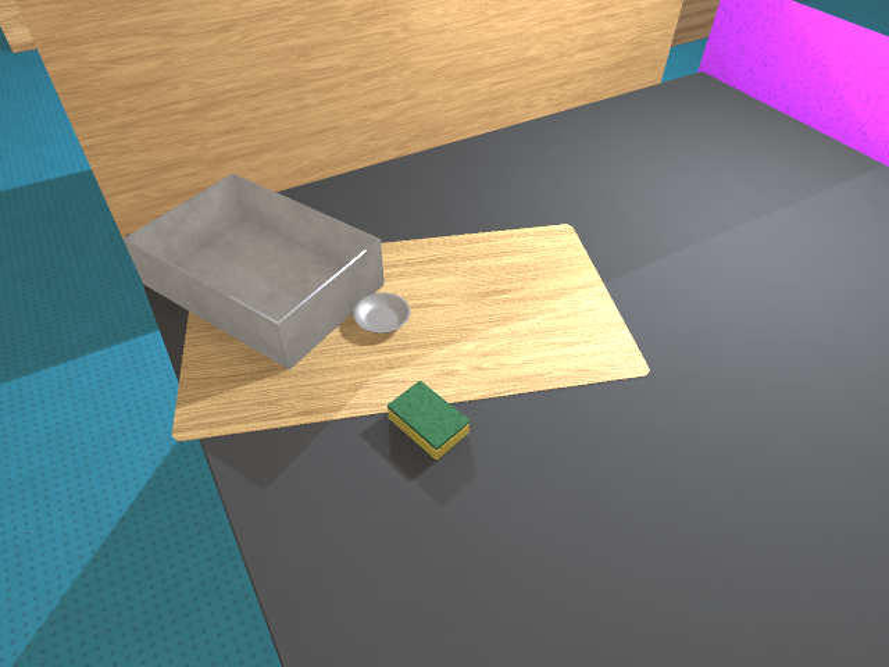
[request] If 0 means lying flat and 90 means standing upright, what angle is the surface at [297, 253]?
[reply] 1°
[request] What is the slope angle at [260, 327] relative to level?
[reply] 90°
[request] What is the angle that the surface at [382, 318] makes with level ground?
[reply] 0°
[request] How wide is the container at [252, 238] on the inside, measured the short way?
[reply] 8 in
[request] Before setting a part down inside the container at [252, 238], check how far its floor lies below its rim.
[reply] 3 in
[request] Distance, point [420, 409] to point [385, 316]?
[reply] 7 in
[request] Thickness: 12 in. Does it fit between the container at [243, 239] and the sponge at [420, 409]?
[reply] Nope
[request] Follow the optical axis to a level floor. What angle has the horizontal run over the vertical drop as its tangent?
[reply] 44°
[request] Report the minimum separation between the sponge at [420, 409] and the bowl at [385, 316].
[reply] 4 in
